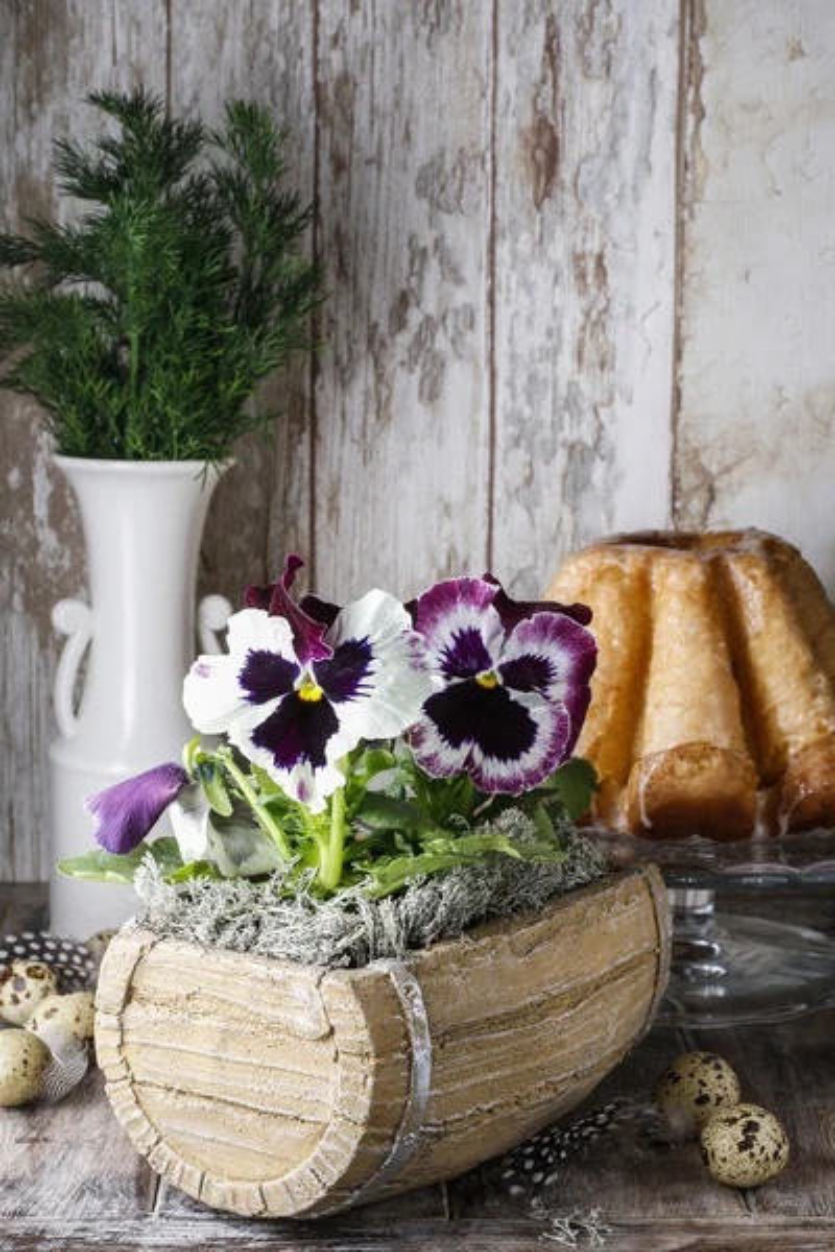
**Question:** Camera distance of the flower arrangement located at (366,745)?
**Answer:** 97 cm

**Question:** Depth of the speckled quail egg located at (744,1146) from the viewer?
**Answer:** 97 cm

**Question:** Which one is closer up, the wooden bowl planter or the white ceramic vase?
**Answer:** the wooden bowl planter

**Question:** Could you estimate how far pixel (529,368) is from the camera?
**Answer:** 128 cm

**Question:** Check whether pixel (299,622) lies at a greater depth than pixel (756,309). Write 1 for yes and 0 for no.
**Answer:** 0

